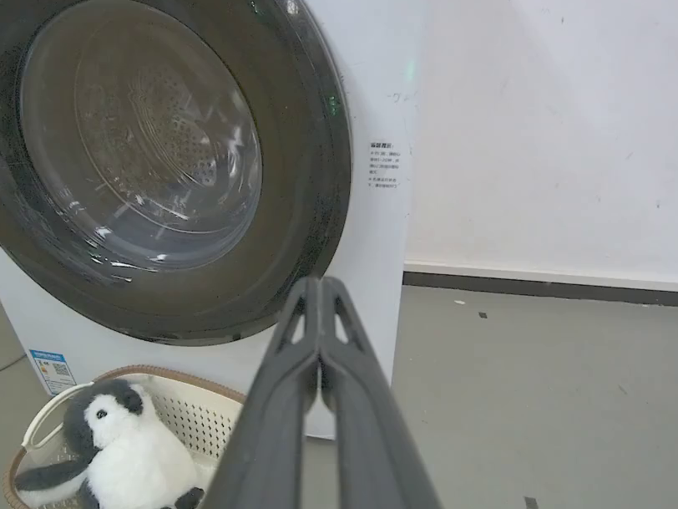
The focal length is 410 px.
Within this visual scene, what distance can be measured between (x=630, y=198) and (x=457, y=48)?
49.6 cm

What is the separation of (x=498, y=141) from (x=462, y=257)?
0.284 m

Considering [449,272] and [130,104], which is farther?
[449,272]

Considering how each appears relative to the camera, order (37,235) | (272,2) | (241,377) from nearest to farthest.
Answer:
(272,2)
(37,235)
(241,377)

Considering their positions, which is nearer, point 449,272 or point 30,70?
point 30,70

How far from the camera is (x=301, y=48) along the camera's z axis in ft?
1.095

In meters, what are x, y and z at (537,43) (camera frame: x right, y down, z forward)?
(0.377, -0.401, 0.805)

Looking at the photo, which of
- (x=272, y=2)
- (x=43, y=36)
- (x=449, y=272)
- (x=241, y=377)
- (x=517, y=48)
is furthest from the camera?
(x=449, y=272)

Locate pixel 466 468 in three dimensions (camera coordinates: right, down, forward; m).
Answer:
(0.199, 0.335, 0.640)

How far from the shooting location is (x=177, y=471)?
514mm

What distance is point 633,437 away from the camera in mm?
689

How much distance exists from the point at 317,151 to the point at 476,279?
0.783 metres

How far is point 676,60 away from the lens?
785 millimetres

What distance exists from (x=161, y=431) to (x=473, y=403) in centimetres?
53.6

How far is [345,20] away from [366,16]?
0.060ft

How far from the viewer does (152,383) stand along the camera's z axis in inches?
23.60

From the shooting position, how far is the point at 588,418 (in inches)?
28.64

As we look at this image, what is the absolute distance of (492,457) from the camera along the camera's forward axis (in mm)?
658

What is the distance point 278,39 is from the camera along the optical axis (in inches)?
13.35

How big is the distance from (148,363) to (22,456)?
194 mm

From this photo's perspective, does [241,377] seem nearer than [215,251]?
No

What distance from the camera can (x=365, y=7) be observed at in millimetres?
356

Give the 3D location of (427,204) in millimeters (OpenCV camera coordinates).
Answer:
(205, -118, 987)
